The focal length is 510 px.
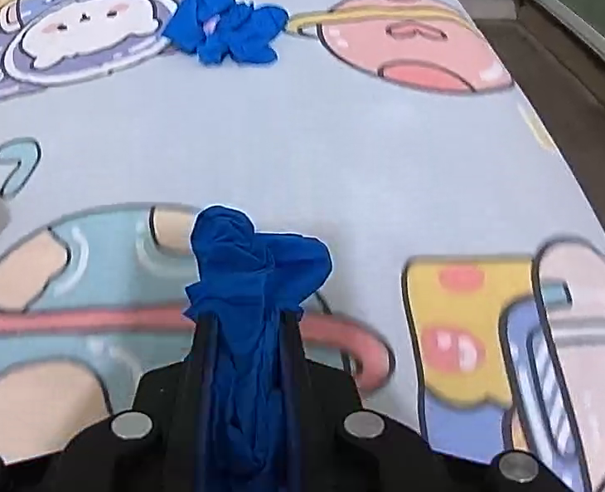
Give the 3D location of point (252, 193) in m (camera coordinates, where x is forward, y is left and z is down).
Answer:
(0.245, 0.024, -0.025)

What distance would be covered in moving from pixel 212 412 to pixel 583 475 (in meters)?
0.15

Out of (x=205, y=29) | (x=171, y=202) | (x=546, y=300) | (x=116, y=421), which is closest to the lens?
(x=116, y=421)

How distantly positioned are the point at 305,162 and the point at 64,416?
16.8cm

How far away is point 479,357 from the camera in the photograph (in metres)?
0.19

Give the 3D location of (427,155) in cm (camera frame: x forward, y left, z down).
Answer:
(26.2, -6.7, -4.7)

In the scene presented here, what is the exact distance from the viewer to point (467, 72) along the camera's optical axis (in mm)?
313

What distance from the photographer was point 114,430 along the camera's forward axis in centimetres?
7.8

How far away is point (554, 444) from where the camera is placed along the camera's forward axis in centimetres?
16.5

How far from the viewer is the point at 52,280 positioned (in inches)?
8.21

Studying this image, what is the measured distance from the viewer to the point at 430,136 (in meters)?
0.27

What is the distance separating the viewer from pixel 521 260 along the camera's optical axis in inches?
8.56

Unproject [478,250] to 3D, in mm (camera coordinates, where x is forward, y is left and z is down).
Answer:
(221, -80, 3)

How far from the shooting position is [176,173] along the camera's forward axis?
254 millimetres

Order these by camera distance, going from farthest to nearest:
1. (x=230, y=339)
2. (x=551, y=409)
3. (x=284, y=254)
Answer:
(x=551, y=409) > (x=284, y=254) > (x=230, y=339)

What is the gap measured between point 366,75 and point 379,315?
17.6 centimetres

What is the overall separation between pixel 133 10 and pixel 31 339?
32.3 centimetres

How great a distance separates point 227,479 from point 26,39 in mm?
419

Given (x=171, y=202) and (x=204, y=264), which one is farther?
(x=171, y=202)

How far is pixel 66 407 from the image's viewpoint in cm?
16.9

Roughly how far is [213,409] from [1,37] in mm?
440

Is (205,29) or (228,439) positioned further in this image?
(205,29)

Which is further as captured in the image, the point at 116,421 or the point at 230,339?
the point at 230,339
